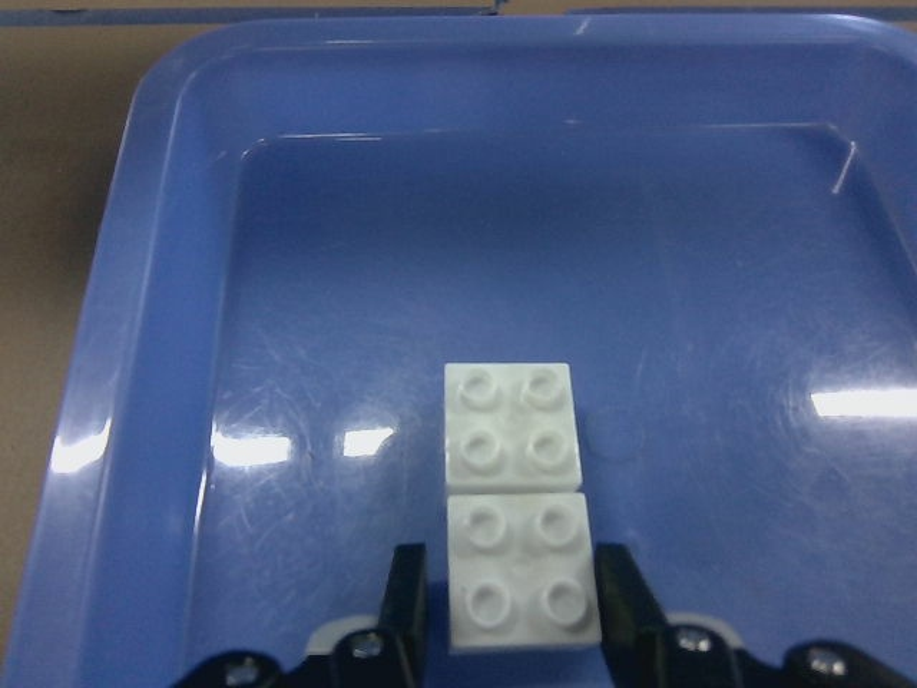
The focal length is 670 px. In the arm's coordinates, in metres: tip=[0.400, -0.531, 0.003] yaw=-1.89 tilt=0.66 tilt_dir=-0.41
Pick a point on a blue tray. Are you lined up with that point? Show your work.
Blue tray: at (664, 204)
Spot straight below the gripper: (511, 585)
Offset right in the picture ≈ 0.057 m
Offset up in the picture ≈ 0.120 m
Picture right, in the arm's axes = (cos(yaw), sin(yaw)) = (cos(-1.89), sin(-1.89)) = (-0.314, -0.949)
Picture up, in the arm's axes = (-sin(yaw), cos(yaw)) = (0.949, -0.314)
Move = offset right × picture right + offset up × picture up = 0.057 × (-0.314, -0.949) + 0.120 × (0.949, -0.314) = (0.096, -0.092) m
New position = tip + move = (0.400, -0.531) + (0.096, -0.092) = (0.496, -0.623) m
Distance to move = √(0.096² + (-0.092)²) = 0.133 m
Lined up (within 0.02 m)? 0.133 ≥ 0.02, so no
